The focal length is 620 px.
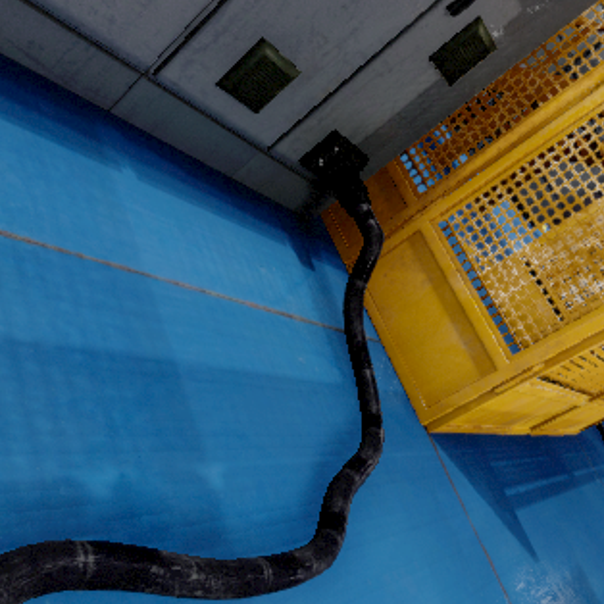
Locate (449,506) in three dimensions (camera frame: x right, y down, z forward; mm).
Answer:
(673, 945, 2753)

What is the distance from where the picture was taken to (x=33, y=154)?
182cm

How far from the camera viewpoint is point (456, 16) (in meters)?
2.53

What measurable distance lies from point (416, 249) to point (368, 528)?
64.0 inches

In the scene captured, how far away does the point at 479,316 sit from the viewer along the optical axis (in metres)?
2.99

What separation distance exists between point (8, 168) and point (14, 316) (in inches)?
19.7

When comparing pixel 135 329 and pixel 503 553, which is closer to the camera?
pixel 135 329

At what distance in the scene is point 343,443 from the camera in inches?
90.7

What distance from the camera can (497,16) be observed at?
2609 mm

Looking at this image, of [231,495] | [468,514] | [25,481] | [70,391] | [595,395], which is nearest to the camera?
[25,481]

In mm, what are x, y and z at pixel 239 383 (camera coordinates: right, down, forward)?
(-202, 272, 1981)

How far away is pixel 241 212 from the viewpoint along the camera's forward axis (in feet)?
9.04

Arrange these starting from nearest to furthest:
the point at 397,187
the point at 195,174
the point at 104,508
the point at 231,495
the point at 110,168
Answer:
1. the point at 104,508
2. the point at 231,495
3. the point at 110,168
4. the point at 195,174
5. the point at 397,187

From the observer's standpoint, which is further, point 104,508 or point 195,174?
point 195,174

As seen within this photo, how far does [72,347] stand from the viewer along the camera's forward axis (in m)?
1.50

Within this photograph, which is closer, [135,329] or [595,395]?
[135,329]

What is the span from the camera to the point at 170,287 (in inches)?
78.0

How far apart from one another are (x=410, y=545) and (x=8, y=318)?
64.7 inches

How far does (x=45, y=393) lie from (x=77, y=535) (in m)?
0.32

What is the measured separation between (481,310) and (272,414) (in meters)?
1.43

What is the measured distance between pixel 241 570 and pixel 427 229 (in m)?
2.23

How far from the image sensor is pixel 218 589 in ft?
4.39

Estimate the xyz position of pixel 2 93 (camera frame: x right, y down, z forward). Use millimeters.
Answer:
(-884, -608, 1869)
